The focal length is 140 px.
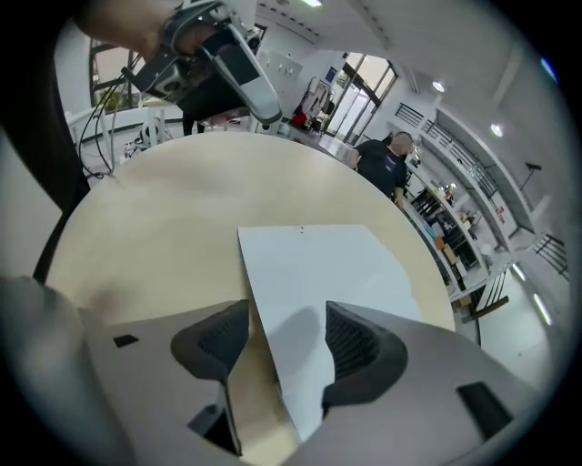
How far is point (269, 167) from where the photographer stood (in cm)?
29.4

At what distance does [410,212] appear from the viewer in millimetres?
1408

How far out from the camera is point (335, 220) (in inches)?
10.04

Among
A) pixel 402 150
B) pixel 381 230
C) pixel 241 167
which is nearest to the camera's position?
pixel 241 167

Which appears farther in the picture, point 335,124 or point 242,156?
point 335,124

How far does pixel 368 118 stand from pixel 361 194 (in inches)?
308.09

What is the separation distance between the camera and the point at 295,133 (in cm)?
305.4

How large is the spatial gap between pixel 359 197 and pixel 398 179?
121.6cm

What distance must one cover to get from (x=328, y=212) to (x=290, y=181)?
106mm

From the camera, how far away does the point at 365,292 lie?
16.8 centimetres

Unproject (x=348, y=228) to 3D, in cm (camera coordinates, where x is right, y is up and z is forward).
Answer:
(11.6, 1.4, 24.9)

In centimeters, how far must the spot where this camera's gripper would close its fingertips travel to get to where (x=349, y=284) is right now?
11.1

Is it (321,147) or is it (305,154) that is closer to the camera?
(305,154)

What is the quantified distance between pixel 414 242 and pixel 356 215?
0.305m

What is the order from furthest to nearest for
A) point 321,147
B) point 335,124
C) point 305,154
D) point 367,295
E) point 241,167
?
1. point 335,124
2. point 321,147
3. point 305,154
4. point 241,167
5. point 367,295

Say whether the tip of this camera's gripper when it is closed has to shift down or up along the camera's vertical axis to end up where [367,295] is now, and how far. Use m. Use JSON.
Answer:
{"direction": "down", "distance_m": 0.028}

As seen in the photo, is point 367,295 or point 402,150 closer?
point 367,295

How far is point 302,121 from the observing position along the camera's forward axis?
3.160 metres

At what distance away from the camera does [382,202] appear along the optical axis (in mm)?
471

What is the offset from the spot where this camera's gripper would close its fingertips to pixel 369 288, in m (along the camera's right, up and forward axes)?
(0.125, -0.022, 0.069)

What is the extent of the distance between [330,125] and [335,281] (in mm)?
6414

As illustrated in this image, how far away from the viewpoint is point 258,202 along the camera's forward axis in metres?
0.214

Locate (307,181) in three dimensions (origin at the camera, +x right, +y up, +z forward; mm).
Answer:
(49, 133, 318)

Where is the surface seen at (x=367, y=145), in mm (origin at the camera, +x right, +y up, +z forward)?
(811, 925, 1126)

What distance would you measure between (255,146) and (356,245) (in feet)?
1.218

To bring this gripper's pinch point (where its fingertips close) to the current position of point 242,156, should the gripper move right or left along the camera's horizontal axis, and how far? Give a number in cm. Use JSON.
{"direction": "left", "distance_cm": 10.1}

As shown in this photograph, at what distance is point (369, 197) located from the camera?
1.444ft
